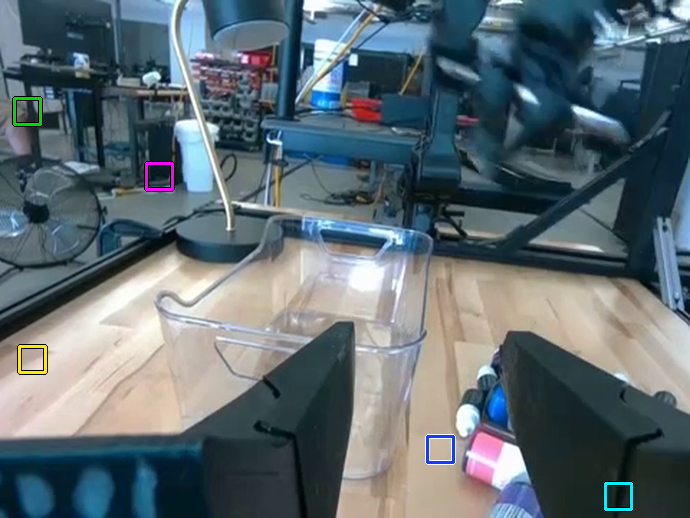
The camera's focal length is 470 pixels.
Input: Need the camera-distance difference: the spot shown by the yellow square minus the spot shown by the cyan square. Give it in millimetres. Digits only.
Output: 331
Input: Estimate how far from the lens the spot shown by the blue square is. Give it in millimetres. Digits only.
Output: 331
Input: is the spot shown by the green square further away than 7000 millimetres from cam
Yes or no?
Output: No
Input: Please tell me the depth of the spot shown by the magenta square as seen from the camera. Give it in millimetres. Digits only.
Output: 3773
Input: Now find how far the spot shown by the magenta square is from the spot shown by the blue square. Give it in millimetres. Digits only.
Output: 3833
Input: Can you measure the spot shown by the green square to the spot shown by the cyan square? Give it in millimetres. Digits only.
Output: 4092
